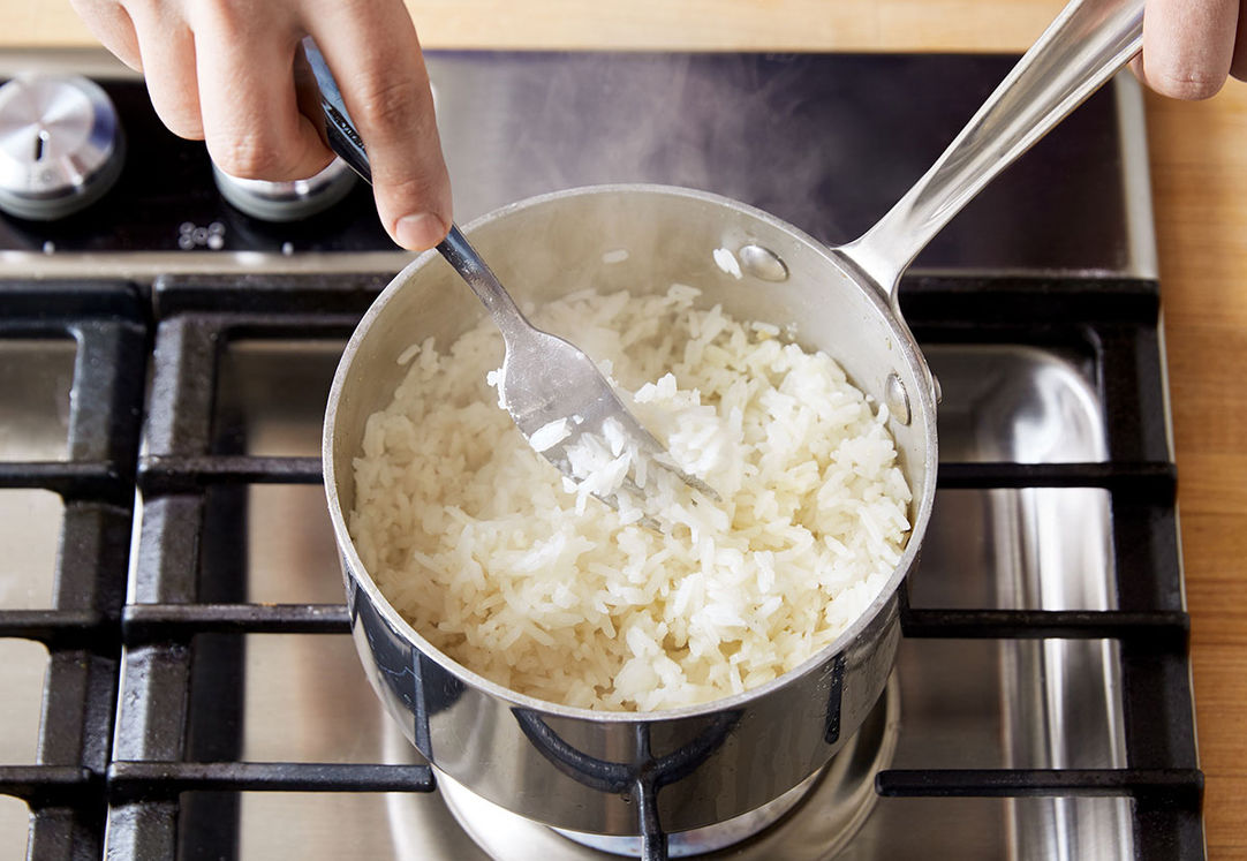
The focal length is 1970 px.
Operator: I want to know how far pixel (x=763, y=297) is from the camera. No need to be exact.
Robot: 61 centimetres from the camera.
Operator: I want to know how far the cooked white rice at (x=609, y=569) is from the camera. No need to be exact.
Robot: 56 centimetres from the camera.
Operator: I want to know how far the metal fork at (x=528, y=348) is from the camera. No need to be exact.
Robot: 57 centimetres from the camera.
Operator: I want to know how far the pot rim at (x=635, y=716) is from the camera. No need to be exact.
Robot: 49 centimetres from the camera.
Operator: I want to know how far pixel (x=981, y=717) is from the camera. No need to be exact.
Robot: 60 centimetres from the camera.
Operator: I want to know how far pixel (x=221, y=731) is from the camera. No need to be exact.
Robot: 60 centimetres from the camera.
